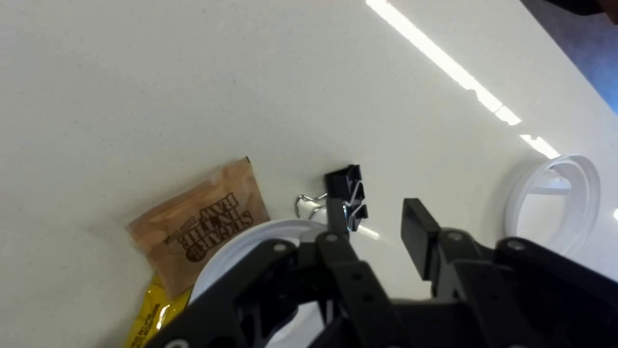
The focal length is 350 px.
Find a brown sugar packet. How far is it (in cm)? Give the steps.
Location: (183, 230)
Opposite edges: (149, 261), (260, 194)
Size in the image = √((260 - 149)² + (261 - 194)²) = 130 px
Actual size ≈ 5.8 cm
Distance = focal length · actual size / size in the image = 350 · 5.8 / 130 = 15.6 cm
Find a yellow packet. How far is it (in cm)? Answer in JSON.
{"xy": [160, 310], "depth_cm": 16.7}
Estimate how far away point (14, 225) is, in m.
0.144
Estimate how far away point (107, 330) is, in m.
0.166
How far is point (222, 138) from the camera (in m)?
0.170
